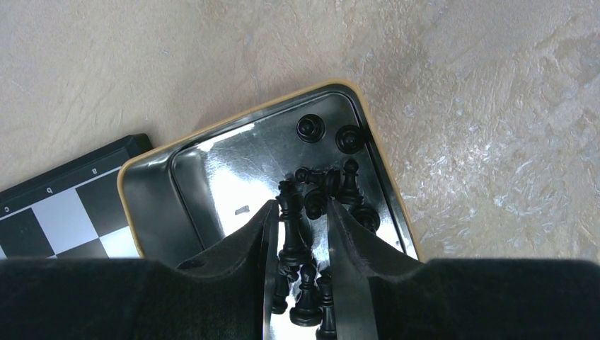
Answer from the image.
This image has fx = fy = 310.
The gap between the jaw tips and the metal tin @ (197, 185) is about 2.8 in.
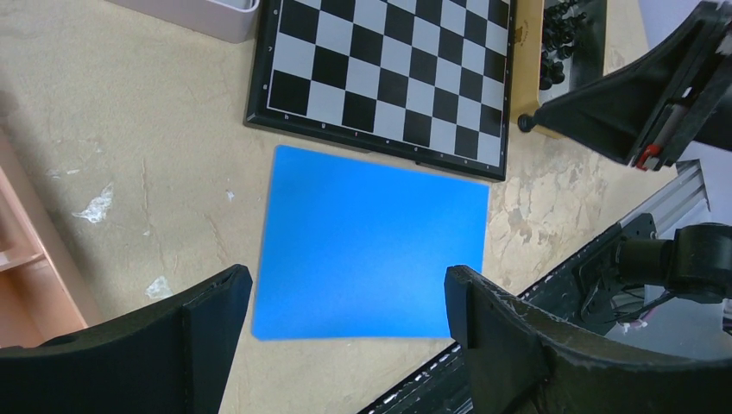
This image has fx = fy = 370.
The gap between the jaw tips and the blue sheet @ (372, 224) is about 7.7 in.
